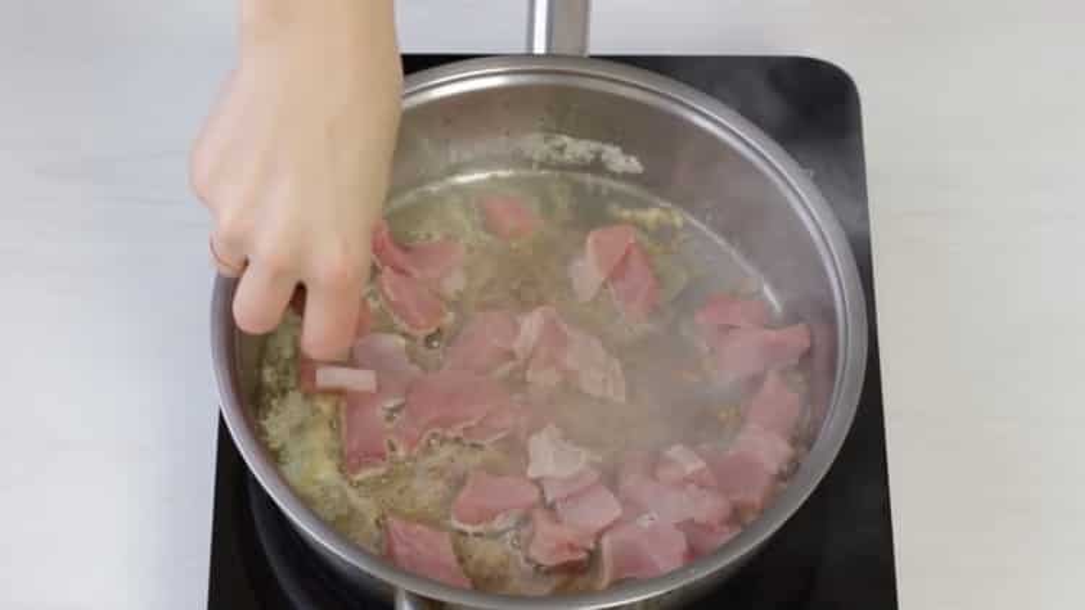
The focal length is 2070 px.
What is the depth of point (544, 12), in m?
0.78
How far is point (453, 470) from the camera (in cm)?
75.4
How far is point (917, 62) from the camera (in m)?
0.88
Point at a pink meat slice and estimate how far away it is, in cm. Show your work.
Pixel: (446, 405)
Edge pixels: (392, 428), (498, 383)
Span in the image = √((498 − 392)² + (428 − 383)²) = 115 px
Actual span ≈ 4.2 cm
Depth = focal length × actual span / span in the image = 2070 × 4.2 / 115 = 75.6 cm
